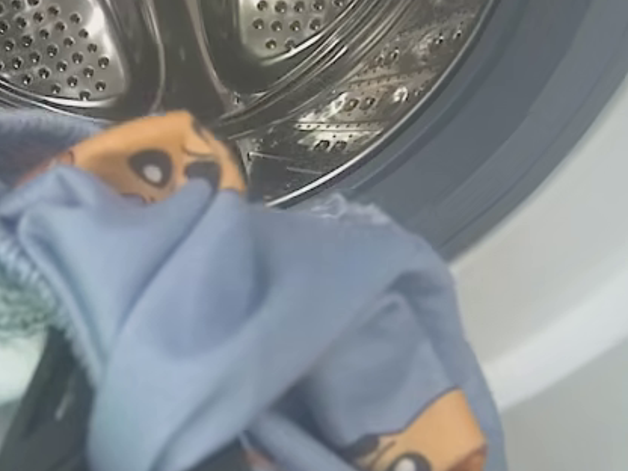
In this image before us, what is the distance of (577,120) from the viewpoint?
0.29 meters

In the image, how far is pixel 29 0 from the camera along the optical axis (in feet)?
1.77

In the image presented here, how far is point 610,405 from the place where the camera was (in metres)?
0.37

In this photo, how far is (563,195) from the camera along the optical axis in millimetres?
316

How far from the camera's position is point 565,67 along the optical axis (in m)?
0.28

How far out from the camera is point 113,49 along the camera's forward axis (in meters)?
0.58

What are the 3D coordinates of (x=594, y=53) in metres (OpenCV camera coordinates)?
(0.093, -0.063, 0.275)

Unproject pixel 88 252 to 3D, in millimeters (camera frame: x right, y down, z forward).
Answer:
(-25, 2, 79)

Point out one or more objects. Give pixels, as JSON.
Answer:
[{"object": "garment", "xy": [204, 320]}]

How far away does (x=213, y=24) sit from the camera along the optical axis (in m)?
0.58

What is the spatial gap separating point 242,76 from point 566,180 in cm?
36.3

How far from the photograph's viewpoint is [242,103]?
63.1 cm
